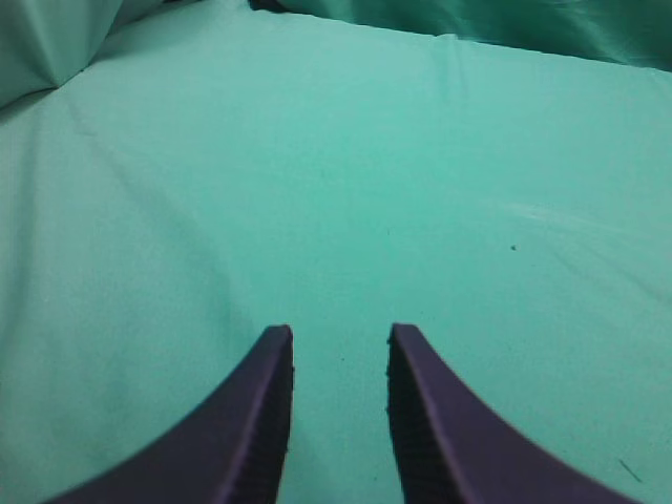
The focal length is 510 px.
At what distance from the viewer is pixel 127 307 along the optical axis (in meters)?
0.288

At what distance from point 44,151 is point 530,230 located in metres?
0.358

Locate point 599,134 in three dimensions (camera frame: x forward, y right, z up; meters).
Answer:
(0.475, 0.240, 0.091)

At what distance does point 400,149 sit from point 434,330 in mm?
185

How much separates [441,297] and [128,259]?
19.0 centimetres

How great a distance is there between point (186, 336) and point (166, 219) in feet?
0.328

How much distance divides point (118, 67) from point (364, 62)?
24.1 centimetres

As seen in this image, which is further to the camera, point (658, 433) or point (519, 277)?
point (519, 277)

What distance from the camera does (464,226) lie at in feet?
1.184

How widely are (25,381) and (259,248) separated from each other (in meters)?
0.142

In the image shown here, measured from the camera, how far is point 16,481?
0.214m

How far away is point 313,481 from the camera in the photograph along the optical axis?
0.224 m

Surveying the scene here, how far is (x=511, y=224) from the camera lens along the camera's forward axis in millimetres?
367

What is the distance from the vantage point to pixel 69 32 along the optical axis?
0.444m

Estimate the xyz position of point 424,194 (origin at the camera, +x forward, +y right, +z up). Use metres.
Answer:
(0.384, 0.066, 0.030)

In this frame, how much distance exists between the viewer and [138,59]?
49.8 cm

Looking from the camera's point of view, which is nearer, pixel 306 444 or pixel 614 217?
pixel 306 444

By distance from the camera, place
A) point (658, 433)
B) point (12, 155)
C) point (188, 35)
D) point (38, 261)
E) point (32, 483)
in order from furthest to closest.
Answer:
point (188, 35)
point (12, 155)
point (38, 261)
point (658, 433)
point (32, 483)

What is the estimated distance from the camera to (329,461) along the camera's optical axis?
0.230 m

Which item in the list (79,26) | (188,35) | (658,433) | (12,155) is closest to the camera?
(658,433)

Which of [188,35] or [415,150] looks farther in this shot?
[188,35]

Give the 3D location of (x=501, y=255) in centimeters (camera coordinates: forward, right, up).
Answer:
(34.1, 10.9, -1.4)

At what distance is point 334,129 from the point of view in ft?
1.455
